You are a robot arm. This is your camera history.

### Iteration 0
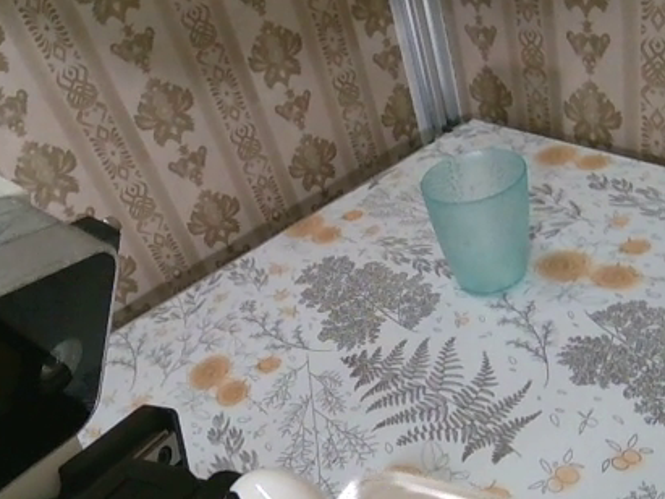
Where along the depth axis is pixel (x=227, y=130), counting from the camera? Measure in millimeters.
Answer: 721 mm.

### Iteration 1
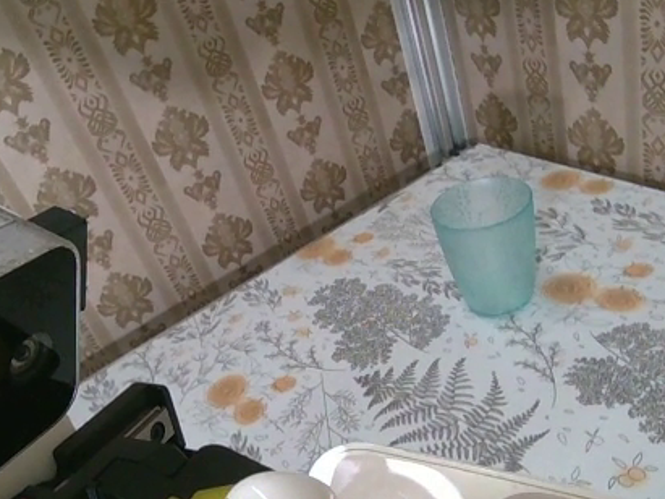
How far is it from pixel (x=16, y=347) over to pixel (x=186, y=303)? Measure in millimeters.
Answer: 684 mm.
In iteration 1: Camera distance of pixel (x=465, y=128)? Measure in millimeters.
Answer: 859 mm.
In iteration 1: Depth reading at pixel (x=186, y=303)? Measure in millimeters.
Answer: 767 mm.
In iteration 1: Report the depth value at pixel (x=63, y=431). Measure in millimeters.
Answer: 143 mm.
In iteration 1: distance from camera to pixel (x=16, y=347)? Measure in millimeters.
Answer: 97 mm.
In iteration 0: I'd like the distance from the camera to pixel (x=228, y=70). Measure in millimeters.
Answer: 700 mm.
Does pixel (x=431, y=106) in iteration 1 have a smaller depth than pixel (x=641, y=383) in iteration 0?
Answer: No.
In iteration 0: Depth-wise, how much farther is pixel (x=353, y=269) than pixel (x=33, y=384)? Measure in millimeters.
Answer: 512 mm.
